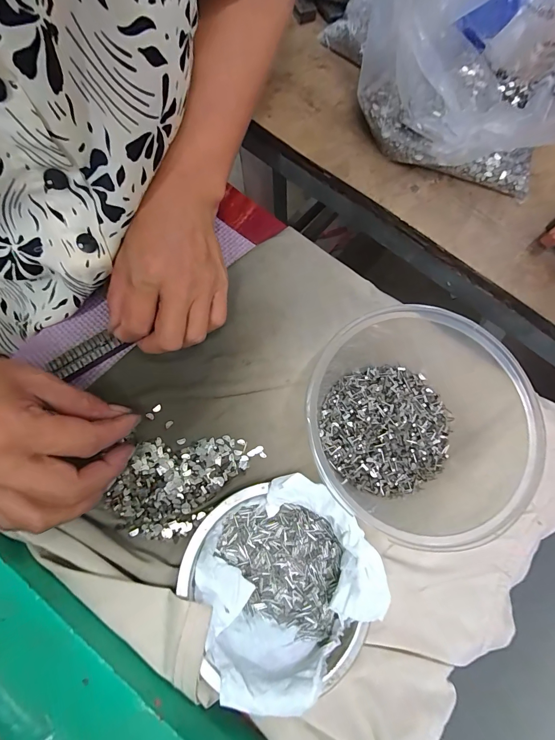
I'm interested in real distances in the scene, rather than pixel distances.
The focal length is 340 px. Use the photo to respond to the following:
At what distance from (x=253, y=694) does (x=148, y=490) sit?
135 mm

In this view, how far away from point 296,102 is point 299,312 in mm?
204

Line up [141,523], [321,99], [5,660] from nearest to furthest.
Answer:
[5,660], [141,523], [321,99]

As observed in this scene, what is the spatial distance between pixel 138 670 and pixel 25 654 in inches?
2.33

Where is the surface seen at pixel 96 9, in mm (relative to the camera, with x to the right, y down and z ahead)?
(-78, -156, 146)

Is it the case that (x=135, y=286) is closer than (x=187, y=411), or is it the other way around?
(x=135, y=286)

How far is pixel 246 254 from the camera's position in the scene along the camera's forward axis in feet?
0.99

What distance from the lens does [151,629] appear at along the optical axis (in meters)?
0.20

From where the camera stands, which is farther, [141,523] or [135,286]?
[141,523]

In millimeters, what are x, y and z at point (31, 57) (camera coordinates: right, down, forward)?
(-104, -132, 142)

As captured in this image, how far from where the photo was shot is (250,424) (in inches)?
10.23

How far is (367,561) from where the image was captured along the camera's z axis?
218 millimetres

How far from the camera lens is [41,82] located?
150 millimetres

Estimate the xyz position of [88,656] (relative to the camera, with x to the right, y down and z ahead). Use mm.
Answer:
(-101, 154, 180)

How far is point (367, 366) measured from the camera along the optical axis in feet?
0.92

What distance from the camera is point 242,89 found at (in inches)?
9.84

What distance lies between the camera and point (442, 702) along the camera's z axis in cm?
22.5

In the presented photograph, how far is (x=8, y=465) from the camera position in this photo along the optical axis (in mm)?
175

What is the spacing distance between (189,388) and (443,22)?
37.3 centimetres

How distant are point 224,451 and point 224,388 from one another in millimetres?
48

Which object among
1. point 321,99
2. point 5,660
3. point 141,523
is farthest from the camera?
point 321,99

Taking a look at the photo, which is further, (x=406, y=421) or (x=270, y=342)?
(x=270, y=342)

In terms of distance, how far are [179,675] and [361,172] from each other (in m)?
0.39
